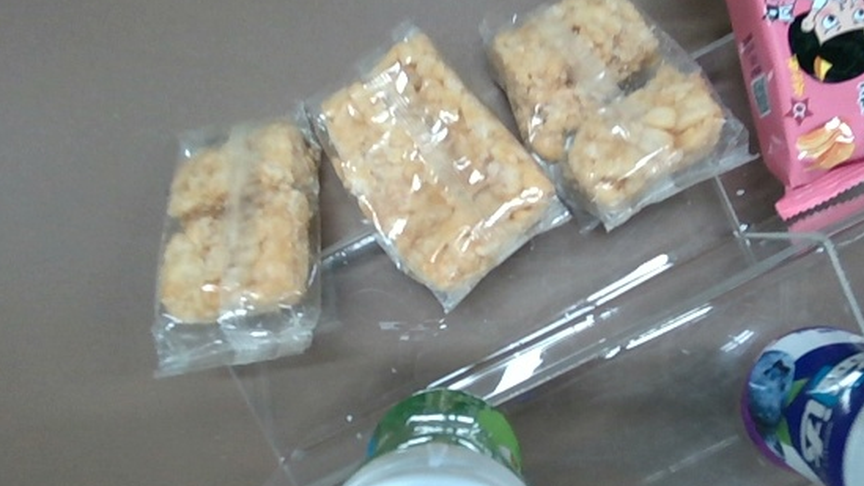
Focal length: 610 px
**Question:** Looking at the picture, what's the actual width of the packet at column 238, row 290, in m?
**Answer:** 0.066 m wide.

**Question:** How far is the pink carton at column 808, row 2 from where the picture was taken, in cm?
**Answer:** About 21.9 cm from the camera.

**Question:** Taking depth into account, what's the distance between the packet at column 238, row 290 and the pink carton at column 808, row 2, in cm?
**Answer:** Around 24.1 cm.

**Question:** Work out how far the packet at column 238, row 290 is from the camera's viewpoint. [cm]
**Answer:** Depth: 24.1 cm.

